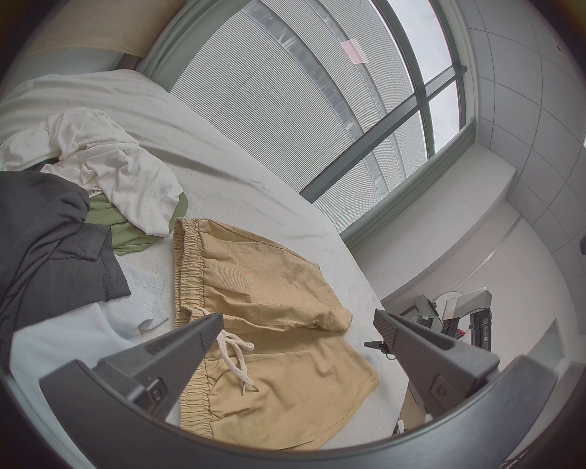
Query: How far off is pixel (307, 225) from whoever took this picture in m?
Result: 0.824 meters.
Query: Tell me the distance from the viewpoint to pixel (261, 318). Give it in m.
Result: 0.210 meters.
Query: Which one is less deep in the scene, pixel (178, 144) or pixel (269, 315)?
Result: Pixel (269, 315).
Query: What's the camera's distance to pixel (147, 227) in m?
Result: 0.175 meters.
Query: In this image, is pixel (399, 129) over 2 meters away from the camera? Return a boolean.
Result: False
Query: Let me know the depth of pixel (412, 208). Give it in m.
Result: 1.786 meters.
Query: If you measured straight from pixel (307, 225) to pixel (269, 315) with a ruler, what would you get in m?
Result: 0.635 meters.
